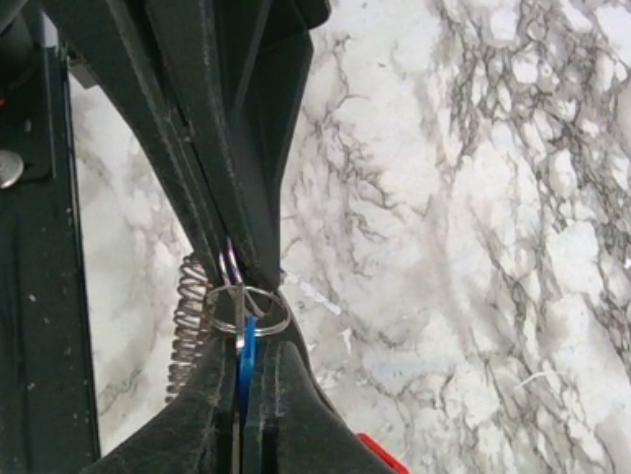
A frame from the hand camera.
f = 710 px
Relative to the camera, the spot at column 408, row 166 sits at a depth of 54.6 centimeters.
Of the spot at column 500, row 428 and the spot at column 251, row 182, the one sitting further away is the spot at column 500, row 428.
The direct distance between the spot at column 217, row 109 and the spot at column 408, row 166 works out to 40.7 centimeters.
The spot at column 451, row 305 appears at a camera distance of 51.6 centimeters.
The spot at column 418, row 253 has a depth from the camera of 52.5 centimeters.
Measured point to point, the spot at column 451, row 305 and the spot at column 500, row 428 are 9.2 centimeters apart.
